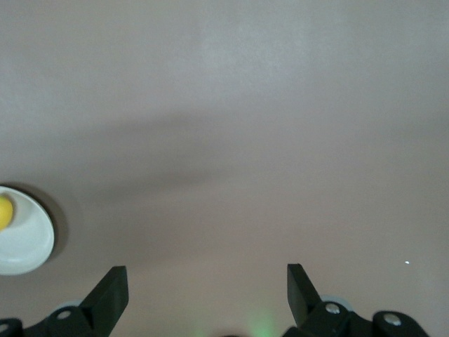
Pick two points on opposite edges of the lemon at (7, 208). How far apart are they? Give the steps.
Physical span ≈ 5.9 cm
Opposite edges: (7, 197), (7, 227)
Span in the image = 227 − 197 = 30 px
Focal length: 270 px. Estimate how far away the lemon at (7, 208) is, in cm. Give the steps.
Distance from the camera = focal length × physical span ÷ span in the image = 270 × 5.9 ÷ 30 = 53.1 cm
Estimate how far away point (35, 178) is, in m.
0.550
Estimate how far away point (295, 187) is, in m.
0.591
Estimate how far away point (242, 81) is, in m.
0.522
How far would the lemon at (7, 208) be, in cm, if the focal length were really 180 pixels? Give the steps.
Distance from the camera = focal length × physical span ÷ span in the image = 180 × 5.9 ÷ 30 = 35.4 cm
